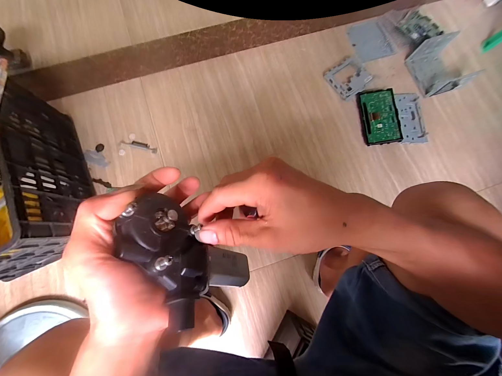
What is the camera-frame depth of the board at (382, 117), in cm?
72.7
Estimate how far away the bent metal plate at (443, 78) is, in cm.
71.0
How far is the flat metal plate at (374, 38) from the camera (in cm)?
79.6
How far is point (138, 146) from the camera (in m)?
0.736
